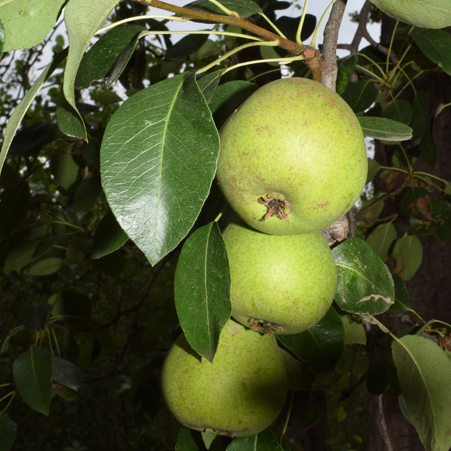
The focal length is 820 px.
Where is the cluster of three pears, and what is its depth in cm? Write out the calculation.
Location: (271, 249)
Edges: (220, 430), (317, 83)
Apparent size = √((317 - 220)² + (430 - 83)²) = 360 px
True size ≈ 17.6 cm
Depth = focal length × true size / apparent size = 820 × 17.6 / 360 = 40.1 cm
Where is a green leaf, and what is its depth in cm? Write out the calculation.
Location: (160, 162)
Edges: (151, 262), (175, 75)
Apparent size = √((175 - 151)² + (262 - 75)²) = 189 px
True size ≈ 7.8 cm
Depth = focal length × true size / apparent size = 820 × 7.8 / 189 = 33.8 cm
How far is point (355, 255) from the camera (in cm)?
47.1
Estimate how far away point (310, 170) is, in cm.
36.5
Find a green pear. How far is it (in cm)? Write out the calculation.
Location: (292, 157)
Edges: (269, 233), (316, 82)
Apparent size = √((316 - 269)² + (233 - 82)²) = 158 px
True size ≈ 7.1 cm
Depth = focal length × true size / apparent size = 820 × 7.1 / 158 = 36.8 cm
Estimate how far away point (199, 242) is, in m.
0.400
